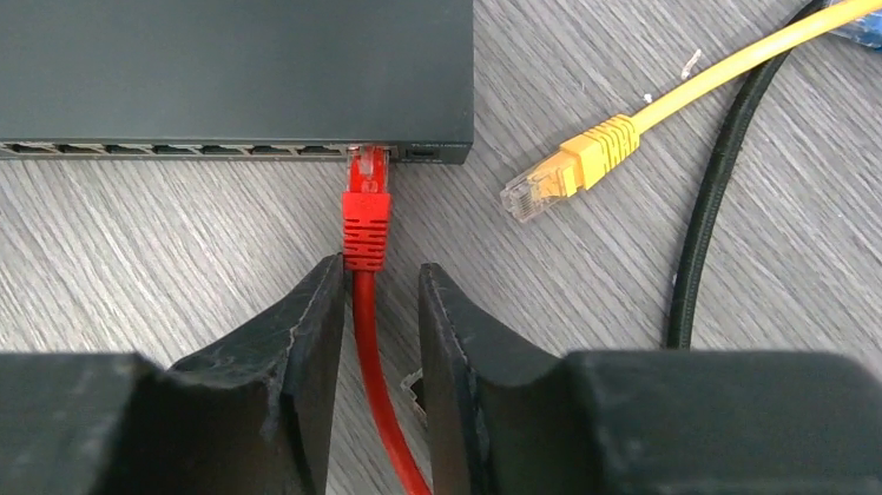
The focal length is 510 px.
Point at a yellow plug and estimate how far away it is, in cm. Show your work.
Position in the image: (592, 153)
Edges: (511, 212), (632, 124)
Size in pixels = √((632 − 511)² + (212 − 124)²) = 150 px
Real size ≈ 4.3 cm
Distance = focal length × real size ÷ size in pixels = 510 × 4.3 ÷ 150 = 14.6 cm
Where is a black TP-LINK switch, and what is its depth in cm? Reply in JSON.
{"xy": [168, 44], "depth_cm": 13.9}
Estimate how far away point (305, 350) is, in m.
0.082
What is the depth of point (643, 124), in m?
0.150
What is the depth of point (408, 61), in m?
0.136
